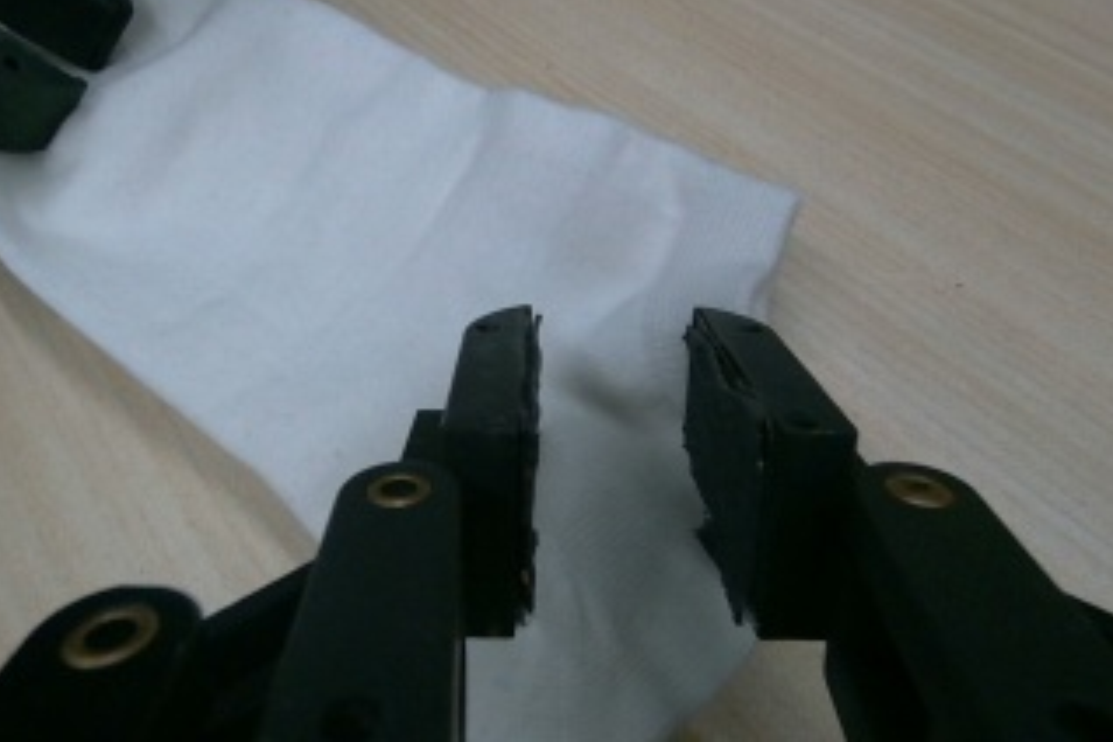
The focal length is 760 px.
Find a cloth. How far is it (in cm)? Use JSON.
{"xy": [292, 201], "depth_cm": 14.1}
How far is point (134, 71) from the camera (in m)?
0.16
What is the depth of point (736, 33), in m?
0.16
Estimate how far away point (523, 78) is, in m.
0.16
